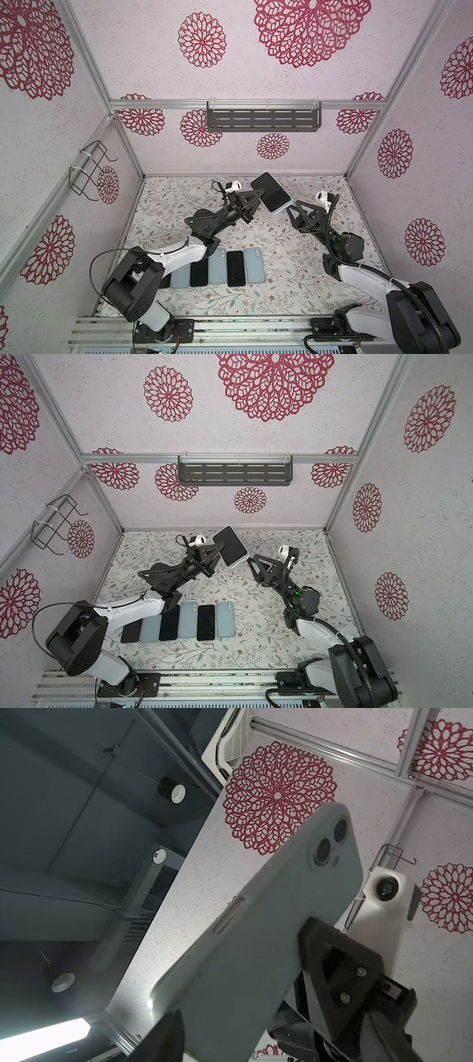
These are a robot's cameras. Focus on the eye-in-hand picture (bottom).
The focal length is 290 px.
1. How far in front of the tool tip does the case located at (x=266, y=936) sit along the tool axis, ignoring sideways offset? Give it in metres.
0.059
